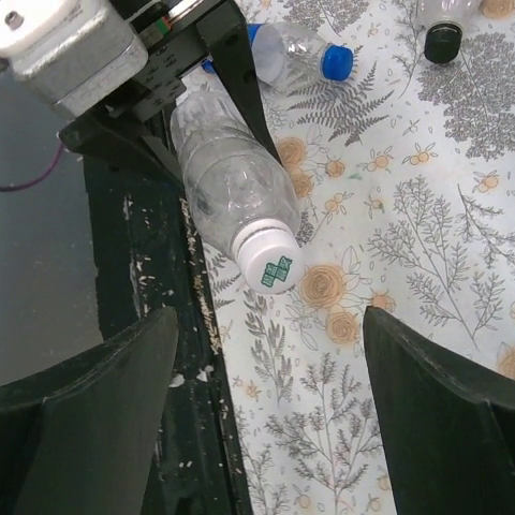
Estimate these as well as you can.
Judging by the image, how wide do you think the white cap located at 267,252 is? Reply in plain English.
A gripper closing on the white cap located at 267,252 needs an opening of about 2.8cm.
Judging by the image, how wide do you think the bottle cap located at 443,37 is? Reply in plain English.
A gripper closing on the bottle cap located at 443,37 needs an opening of about 2.8cm.
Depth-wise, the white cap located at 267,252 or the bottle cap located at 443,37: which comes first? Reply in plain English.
Between the bottle cap located at 443,37 and the white cap located at 267,252, the nearer to the camera turns out to be the white cap.
